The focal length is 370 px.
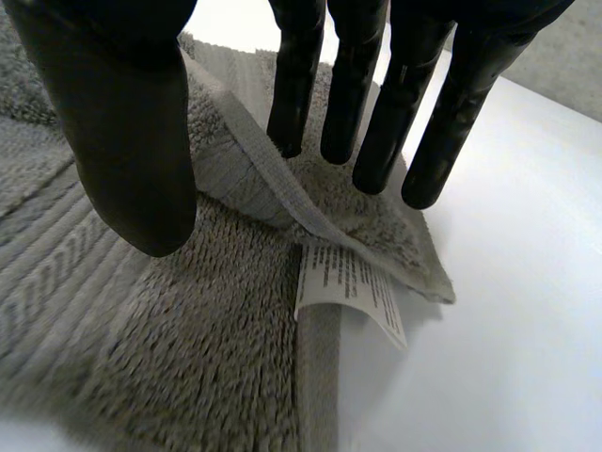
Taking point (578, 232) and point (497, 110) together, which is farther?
point (497, 110)

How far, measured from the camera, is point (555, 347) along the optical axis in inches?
7.10

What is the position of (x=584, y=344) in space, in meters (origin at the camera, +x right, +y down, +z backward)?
(0.146, 0.061, -0.186)

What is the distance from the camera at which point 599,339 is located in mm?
191

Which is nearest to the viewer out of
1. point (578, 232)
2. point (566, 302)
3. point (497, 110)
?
point (566, 302)

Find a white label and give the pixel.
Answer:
(348, 287)

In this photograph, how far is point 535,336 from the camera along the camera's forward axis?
184 millimetres

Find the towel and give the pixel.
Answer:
(142, 321)

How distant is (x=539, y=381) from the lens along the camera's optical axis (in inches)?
6.46

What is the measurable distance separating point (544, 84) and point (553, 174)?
0.221 metres

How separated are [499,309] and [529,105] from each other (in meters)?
0.364

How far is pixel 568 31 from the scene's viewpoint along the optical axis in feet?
1.476

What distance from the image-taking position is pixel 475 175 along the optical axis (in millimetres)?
309

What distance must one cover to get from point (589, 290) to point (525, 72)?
387 mm

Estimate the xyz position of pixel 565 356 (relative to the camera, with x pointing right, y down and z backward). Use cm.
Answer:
(13.0, 6.5, -17.8)

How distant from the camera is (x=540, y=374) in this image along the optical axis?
0.167m

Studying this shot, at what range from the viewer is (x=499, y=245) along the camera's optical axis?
0.787 ft

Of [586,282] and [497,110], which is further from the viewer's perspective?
[497,110]

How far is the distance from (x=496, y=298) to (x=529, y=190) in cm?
15.3
